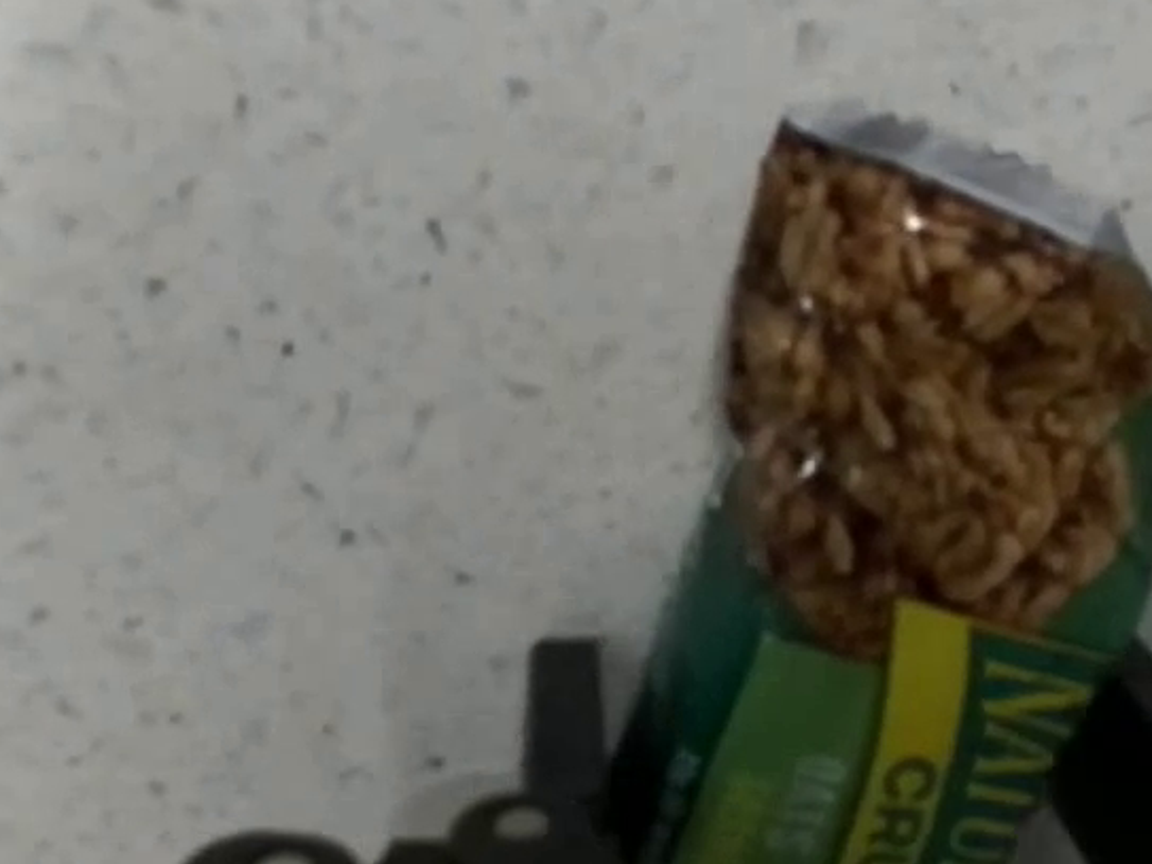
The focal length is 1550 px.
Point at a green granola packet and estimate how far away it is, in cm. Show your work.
Location: (915, 576)
Opposite edges: (689, 543), (1122, 649)
Span in pixels = sqrt((1122 - 689)^2 + (649 - 543)^2) = 446 px
Physical span ≈ 3.9 cm
Depth = focal length * physical span / span in pixels = 1550 * 3.9 / 446 = 13.6 cm
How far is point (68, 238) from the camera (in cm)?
14.3
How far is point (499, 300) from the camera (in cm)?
15.0
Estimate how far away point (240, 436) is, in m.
0.152
